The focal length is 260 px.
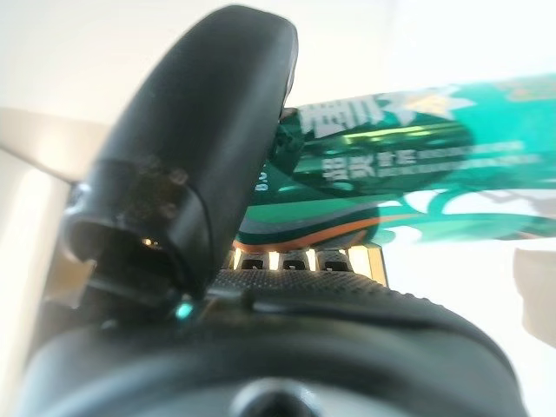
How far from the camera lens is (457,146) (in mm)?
89

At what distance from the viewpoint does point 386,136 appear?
90mm

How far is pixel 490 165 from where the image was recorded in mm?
90

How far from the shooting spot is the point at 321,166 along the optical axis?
9.1cm

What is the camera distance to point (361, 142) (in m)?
0.090

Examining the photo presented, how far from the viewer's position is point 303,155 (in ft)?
0.299

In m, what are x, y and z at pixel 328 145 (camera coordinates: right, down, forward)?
(0.025, -0.022, 0.090)

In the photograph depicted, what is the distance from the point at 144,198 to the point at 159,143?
0.012 meters

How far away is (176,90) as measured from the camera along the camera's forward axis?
0.060m

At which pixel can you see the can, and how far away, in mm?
(416, 148), 89 mm

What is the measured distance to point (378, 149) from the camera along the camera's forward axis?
0.294 ft

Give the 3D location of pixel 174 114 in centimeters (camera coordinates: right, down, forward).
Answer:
(-1.8, -2.1, 5.8)
